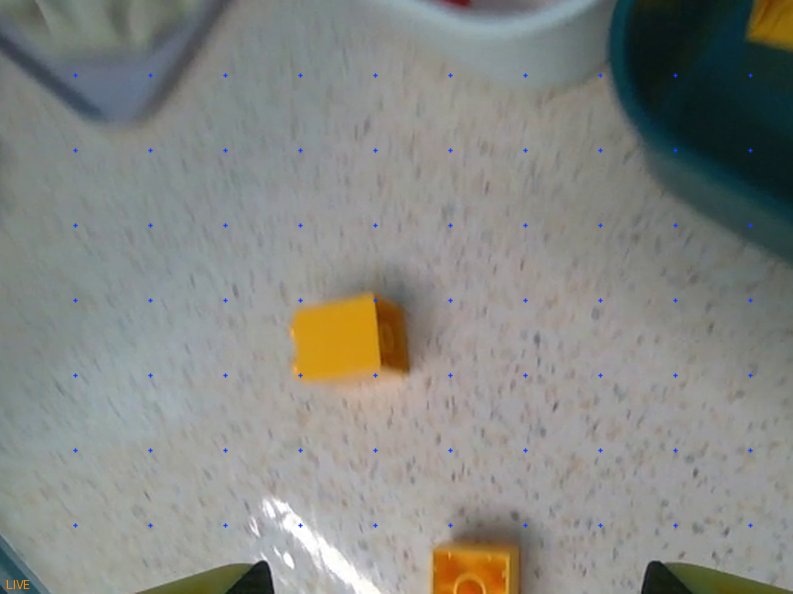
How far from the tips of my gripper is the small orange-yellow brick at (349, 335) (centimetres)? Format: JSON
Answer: {"value_cm": 16.6}
